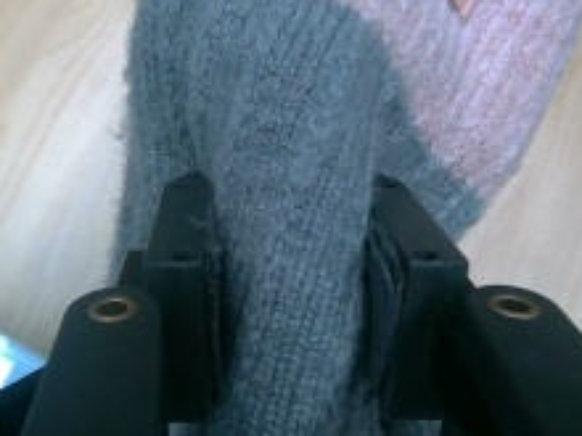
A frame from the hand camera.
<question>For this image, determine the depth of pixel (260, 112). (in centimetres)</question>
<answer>9.7</answer>
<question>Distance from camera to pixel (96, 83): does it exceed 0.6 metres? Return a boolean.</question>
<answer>False</answer>
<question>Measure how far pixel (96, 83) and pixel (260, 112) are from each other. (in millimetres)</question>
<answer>208</answer>
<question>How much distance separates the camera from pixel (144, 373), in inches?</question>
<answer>2.5</answer>
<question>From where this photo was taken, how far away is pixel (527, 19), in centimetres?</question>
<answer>13.3</answer>
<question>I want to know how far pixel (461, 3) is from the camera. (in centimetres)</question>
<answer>12.5</answer>
